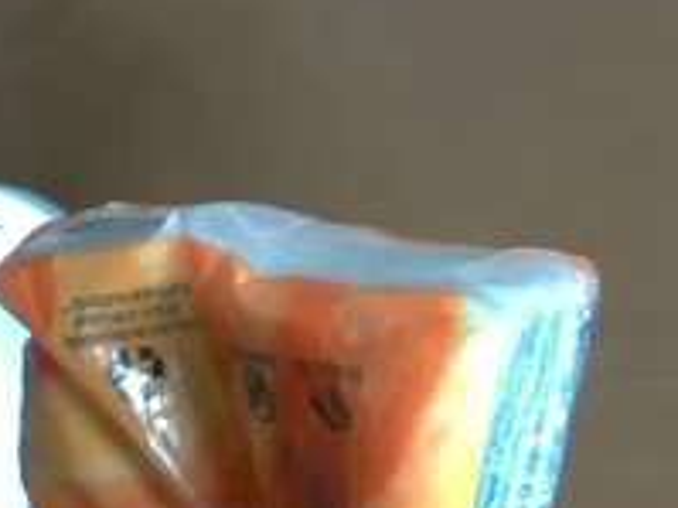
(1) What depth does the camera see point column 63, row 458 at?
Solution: About 10.5 cm from the camera.
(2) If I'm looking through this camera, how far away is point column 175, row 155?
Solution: Its depth is about 28.0 cm.
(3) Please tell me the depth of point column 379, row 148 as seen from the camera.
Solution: About 25.9 cm from the camera.
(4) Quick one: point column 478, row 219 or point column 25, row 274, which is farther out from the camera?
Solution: Farther: point column 478, row 219
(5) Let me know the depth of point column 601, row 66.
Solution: The depth is 22.7 cm.
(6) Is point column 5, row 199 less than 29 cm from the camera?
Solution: Yes
